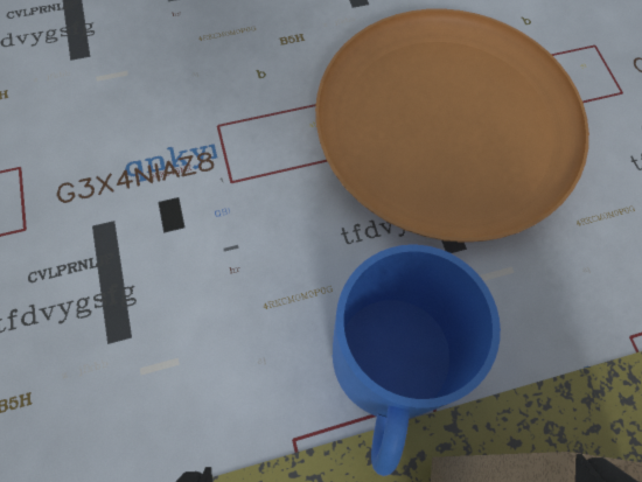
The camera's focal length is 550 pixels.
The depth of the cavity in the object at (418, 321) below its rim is 0.082 m.
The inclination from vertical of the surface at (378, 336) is 90°.
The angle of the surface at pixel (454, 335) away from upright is 1°.
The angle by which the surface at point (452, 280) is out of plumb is 0°.
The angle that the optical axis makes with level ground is 68°.
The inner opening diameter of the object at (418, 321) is 0.068 m.
